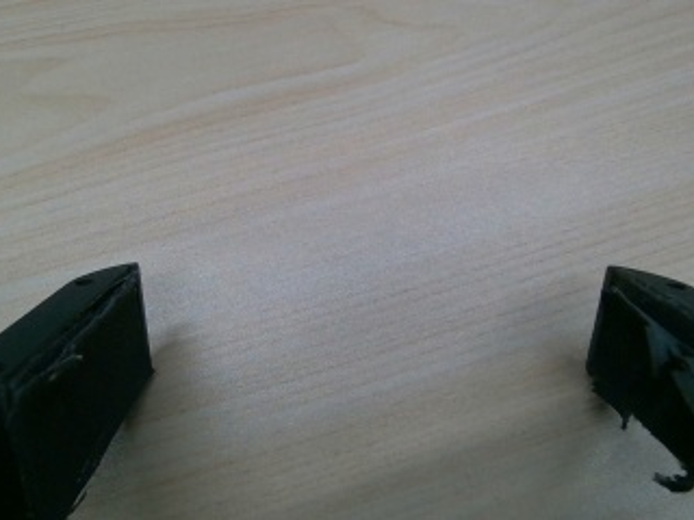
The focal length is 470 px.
What is the distance between the point at (376, 419) and the point at (178, 421), measured point to point?
A. 4 centimeters
B. 8 centimeters
Answer: A. 4 centimeters
Now determine: the point at (356, 46) or the point at (376, 419), which is farther from the camera?
A. the point at (376, 419)
B. the point at (356, 46)
Answer: B. the point at (356, 46)
From the point at (510, 50), how far is the point at (211, 289)?
A. 11 centimeters
B. 3 centimeters
C. 6 centimeters
Answer: A. 11 centimeters
